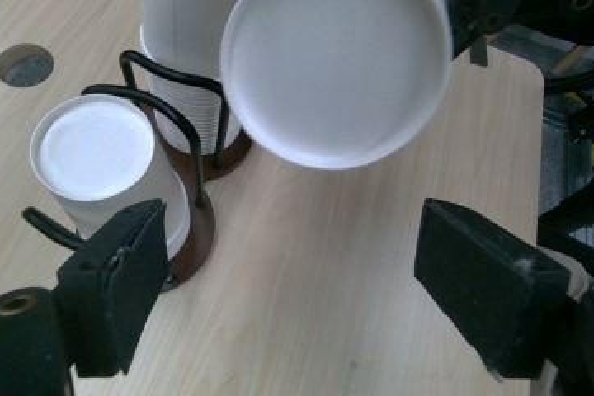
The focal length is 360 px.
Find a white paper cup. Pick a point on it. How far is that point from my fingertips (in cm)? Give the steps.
Where the fingertips would meet: pixel (286, 222), depth ~ 11.4 cm
White paper cup: pixel (337, 65), depth ~ 8.7 cm
Ahead = object depth - fingertip depth = 8.7 - 11.4 = -2.7 cm
Right of the fingertips ~ 1.0 cm
Down from the fingertips ~ -4.0 cm
Distance = sqrt(ahead**2 + right**2 + down**2) = sqrt((-2.7)**2 + 1.0**2 + (-4.0)**2) = 4.9 cm
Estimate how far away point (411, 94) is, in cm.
8.8
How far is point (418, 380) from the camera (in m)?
0.29
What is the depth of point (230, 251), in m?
0.30
